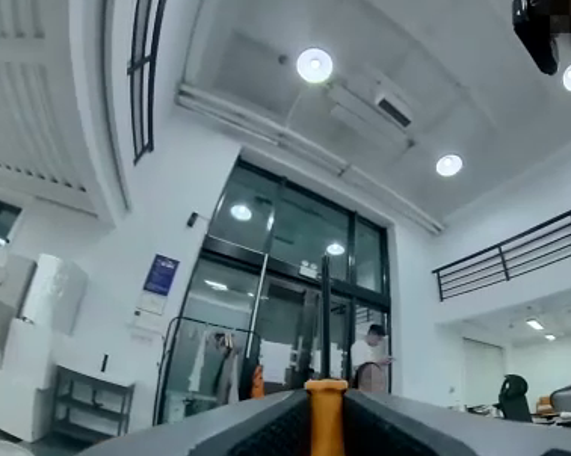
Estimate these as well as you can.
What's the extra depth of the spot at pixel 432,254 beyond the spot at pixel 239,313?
approx. 6.2 ft
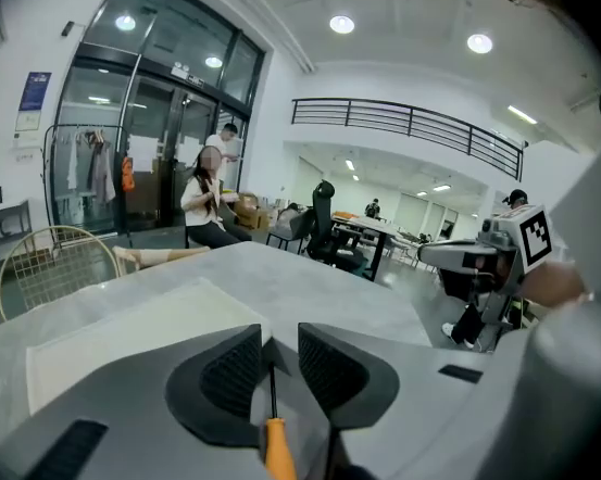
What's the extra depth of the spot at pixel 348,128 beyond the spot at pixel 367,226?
approx. 5.2 ft
